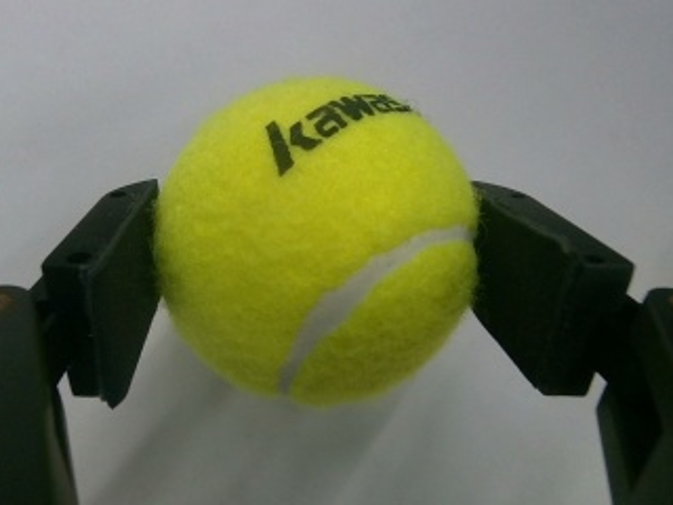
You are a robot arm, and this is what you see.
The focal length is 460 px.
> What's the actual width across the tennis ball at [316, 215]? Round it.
5 centimeters
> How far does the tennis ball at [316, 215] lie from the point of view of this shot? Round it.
6 centimeters
